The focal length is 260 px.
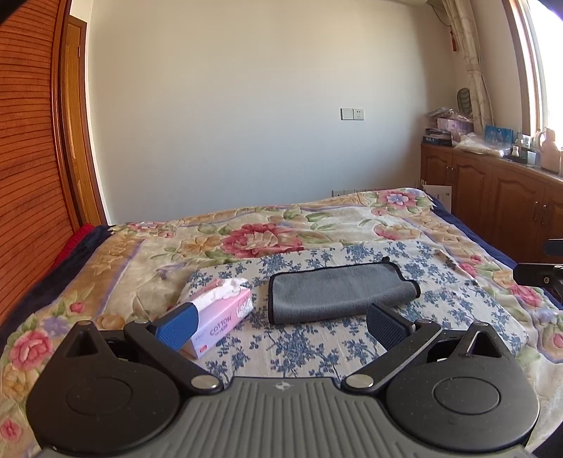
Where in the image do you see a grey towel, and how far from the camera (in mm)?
(338, 292), 529 mm

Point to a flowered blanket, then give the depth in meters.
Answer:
(246, 229), 0.960 meters

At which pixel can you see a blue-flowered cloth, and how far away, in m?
(299, 345), 0.412 m

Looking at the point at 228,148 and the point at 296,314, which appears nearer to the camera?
the point at 296,314

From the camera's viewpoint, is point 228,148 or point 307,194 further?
point 307,194

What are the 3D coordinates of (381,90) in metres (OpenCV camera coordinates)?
(0.722, -1.130, 1.595)

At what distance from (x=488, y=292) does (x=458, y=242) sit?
285mm

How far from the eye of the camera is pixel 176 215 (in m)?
1.849

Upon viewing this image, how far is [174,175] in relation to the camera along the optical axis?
1.719 metres

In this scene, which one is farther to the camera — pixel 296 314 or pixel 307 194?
pixel 307 194

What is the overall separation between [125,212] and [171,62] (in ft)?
3.903

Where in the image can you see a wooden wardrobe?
(28, 141)

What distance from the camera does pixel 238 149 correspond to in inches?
67.05

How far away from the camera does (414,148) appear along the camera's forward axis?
179.5 cm

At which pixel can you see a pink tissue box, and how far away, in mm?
(222, 317), 427 mm

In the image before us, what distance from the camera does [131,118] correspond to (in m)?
1.487

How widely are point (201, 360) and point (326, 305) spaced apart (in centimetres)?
24.3

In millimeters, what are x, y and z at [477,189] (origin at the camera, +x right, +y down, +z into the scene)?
(1179, -334, 1253)

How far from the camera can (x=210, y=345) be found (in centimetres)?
40.9

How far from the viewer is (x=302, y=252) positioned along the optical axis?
2.346 feet

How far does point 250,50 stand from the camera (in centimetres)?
140.3

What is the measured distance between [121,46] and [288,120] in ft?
4.688
